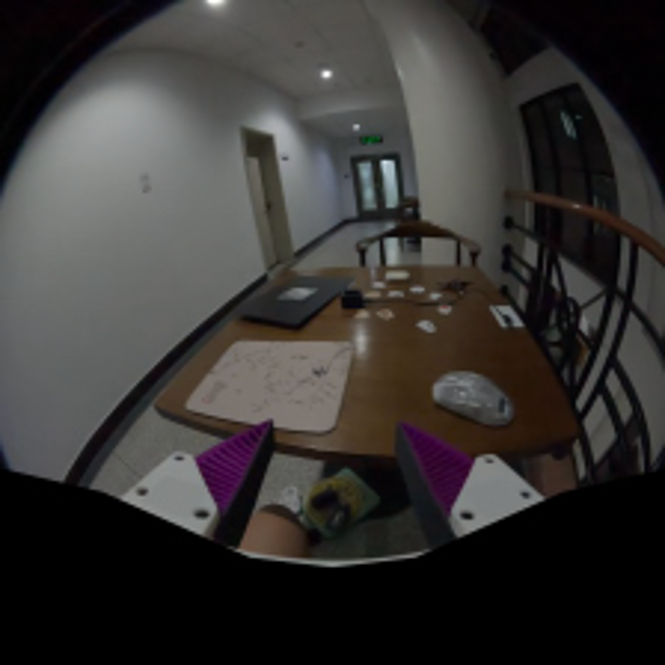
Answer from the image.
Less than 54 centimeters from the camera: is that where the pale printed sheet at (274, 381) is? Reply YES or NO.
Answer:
YES.
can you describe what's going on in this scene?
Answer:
a gripper with purple ribbed fingers is facing a brown wooden table in a dim hallway with white walls. the table has a dark laptop, a pale mat, a silvery mouse-shaped thing and some small scattered pieces on it. there's a wooden chair at the far side and a railing on the right.
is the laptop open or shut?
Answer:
it's shut, lying flat on the table.
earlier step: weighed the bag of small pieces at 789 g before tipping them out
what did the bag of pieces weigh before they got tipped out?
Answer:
789 g
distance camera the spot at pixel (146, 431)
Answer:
Maybe 130.0 centimeters.
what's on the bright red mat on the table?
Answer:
the mat isn't red, it's a pale pinkish beige with dark line drawings on it.
